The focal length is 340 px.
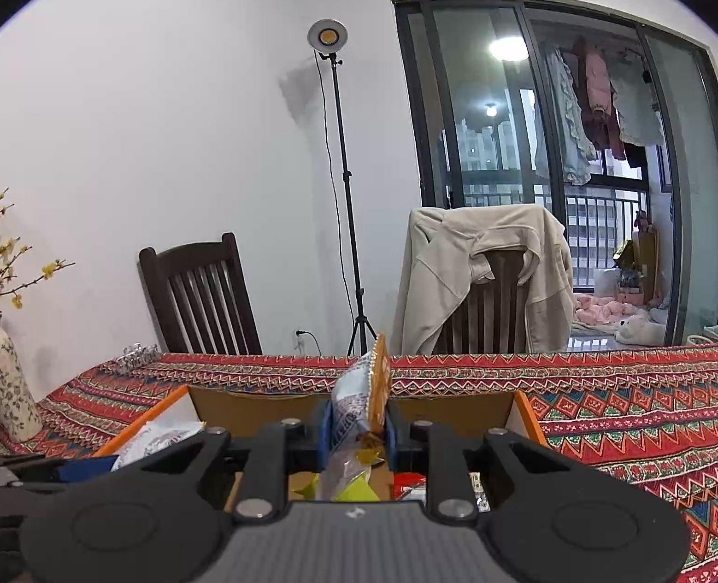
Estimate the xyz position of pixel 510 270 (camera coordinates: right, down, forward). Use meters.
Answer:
(0.447, -0.069, 0.948)

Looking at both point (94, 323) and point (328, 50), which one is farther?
point (328, 50)

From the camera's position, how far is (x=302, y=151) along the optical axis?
173.0 cm

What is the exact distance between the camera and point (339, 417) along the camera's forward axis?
0.381ft

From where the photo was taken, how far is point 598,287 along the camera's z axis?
2.93 metres

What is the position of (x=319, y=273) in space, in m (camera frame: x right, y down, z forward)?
(-0.215, -0.102, 1.874)

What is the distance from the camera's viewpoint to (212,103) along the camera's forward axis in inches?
39.84

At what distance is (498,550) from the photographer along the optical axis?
39 mm

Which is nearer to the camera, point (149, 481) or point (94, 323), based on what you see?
point (149, 481)

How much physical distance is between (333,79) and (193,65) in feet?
2.47

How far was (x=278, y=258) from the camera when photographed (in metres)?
1.46

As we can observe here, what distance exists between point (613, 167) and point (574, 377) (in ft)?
11.91

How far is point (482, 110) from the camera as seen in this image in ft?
5.41

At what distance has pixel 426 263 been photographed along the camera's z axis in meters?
1.02

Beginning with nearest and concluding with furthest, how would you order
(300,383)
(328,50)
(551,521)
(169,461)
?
1. (551,521)
2. (169,461)
3. (300,383)
4. (328,50)

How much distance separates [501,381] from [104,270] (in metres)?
0.82

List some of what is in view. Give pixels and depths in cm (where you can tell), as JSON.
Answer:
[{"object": "patterned vase", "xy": [7, 381]}, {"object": "light stand", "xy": [346, 178], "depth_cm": 153.9}, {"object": "beige jacket", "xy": [445, 272], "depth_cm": 100.0}]

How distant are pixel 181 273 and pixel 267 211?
621 mm
